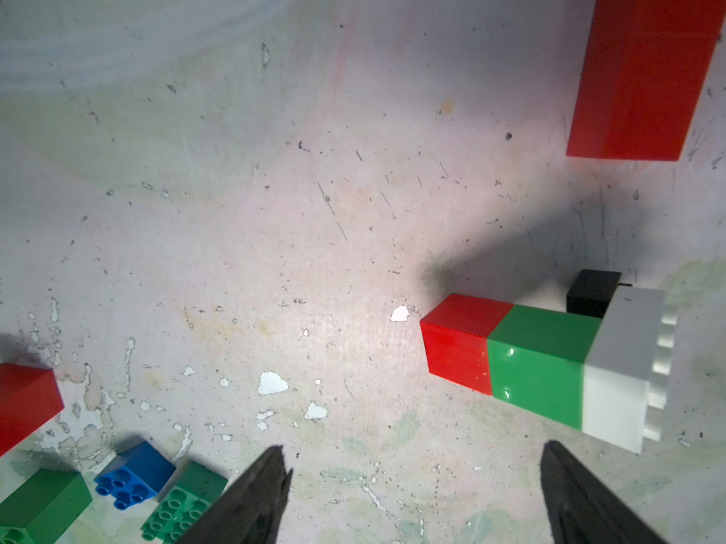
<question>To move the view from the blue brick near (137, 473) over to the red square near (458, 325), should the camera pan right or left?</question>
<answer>Right.</answer>
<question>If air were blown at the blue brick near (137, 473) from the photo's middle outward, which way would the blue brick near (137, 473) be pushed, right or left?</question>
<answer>Left.</answer>
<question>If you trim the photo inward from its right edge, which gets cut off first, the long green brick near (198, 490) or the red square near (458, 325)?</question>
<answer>The red square.</answer>
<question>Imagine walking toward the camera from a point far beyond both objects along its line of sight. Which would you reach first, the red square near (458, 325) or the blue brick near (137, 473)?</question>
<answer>The blue brick.</answer>
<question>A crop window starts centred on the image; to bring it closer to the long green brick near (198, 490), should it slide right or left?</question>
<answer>Left.</answer>
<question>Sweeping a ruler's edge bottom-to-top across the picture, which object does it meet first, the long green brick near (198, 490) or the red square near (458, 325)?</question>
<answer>The long green brick.</answer>
